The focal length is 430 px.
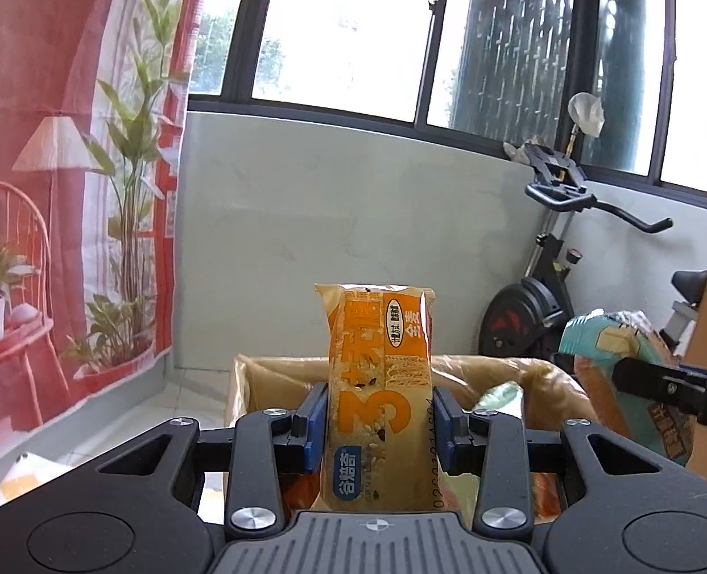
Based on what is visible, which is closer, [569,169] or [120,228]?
[120,228]

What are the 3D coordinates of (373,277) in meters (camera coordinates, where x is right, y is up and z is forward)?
(0.078, 0.036, 1.628)

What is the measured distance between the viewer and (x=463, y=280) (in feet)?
5.574

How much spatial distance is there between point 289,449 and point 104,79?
1060 mm

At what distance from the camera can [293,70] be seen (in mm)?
1477

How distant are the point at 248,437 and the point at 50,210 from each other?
0.963 meters

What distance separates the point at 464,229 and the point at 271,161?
78.7cm

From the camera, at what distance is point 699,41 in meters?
0.968

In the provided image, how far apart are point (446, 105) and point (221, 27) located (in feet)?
3.163

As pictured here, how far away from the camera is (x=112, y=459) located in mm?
76

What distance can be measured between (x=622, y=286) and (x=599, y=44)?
1.210m

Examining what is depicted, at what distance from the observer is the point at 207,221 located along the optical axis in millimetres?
1445

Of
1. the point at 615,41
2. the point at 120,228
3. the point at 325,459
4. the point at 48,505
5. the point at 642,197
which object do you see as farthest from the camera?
the point at 615,41

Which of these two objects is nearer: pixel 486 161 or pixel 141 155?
pixel 141 155

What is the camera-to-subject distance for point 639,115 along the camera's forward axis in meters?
1.350

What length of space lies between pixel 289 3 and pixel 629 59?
1.454 m

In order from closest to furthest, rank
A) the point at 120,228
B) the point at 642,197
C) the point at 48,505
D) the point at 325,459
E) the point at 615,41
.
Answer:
the point at 48,505
the point at 325,459
the point at 120,228
the point at 642,197
the point at 615,41

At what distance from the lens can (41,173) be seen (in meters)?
0.710

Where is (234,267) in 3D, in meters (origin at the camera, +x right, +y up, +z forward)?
(-0.432, 0.070, 1.507)

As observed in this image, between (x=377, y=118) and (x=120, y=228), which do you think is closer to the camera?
(x=120, y=228)

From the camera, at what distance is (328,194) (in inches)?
59.14

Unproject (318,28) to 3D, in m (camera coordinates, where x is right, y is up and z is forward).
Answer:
(-0.150, 1.006, 1.439)

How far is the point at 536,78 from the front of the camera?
65.30 inches
